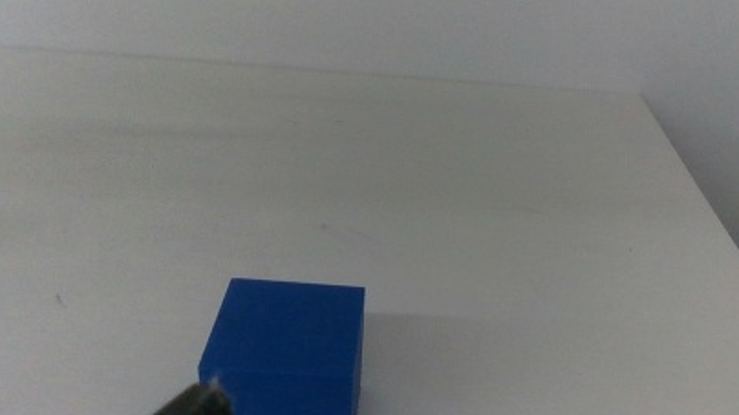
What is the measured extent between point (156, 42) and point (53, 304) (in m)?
0.319

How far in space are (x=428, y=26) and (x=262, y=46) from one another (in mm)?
129

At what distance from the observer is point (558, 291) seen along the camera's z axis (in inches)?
16.05

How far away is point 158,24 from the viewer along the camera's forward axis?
0.643 meters

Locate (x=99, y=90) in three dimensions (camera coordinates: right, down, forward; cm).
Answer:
(-18.7, -8.1, 59.7)

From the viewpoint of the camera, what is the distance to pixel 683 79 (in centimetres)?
64.6

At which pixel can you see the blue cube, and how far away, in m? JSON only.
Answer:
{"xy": [288, 375], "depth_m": 0.269}

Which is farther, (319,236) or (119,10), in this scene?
(119,10)

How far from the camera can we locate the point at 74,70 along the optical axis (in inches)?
24.65

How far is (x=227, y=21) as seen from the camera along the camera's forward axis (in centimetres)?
63.8

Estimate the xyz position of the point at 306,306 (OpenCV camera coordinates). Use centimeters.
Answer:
(-2.3, 3.6, 30.2)

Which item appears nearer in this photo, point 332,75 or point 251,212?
point 251,212

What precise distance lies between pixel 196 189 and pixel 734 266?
0.302 metres

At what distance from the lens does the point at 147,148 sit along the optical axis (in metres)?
0.523

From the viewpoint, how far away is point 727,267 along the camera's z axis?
43.4cm

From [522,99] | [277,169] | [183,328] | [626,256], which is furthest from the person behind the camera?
[522,99]

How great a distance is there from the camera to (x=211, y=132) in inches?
21.53

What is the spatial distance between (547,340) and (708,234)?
0.505 ft
